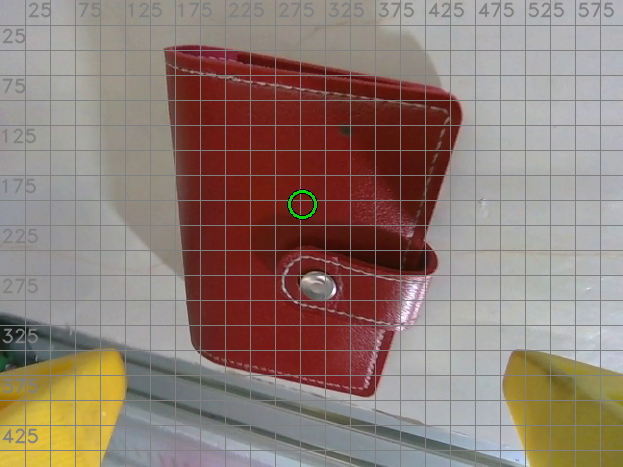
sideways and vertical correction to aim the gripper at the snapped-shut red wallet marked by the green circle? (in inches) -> 0.1 inches left and 1.4 inches up
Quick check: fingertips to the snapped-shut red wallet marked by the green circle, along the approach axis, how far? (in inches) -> Approximately 0.8 inches
